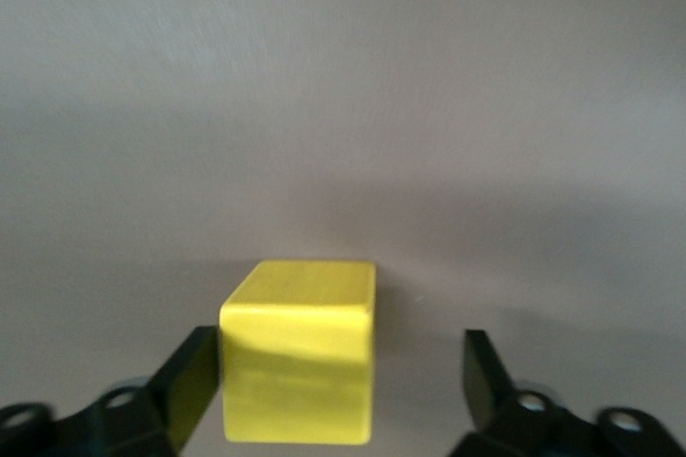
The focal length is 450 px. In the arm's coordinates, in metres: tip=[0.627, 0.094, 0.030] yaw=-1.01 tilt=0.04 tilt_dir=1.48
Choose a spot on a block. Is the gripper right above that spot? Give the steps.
Block: at (301, 364)
Where the gripper would land: (344, 343)
Offset right in the picture ≈ -0.012 m
Offset up in the picture ≈ 0.002 m
Picture right, in the arm's axes = (cos(yaw), sin(yaw)) = (cos(-1.01), sin(-1.01)) = (0.532, -0.847)
Picture up, in the arm's axes = (-sin(yaw), cos(yaw)) = (0.847, 0.532)
Move = offset right · picture right + offset up · picture up = -0.012 · (0.532, -0.847) + 0.002 · (0.847, 0.532) = (-0.005, 0.011) m
New position = tip + move = (0.627, 0.094) + (-0.005, 0.011) = (0.622, 0.105) m
Distance to move = √((-0.005)² + 0.011²) = 0.012 m
Lined up (within 0.02 m)? 0.012 < 0.02, so yes
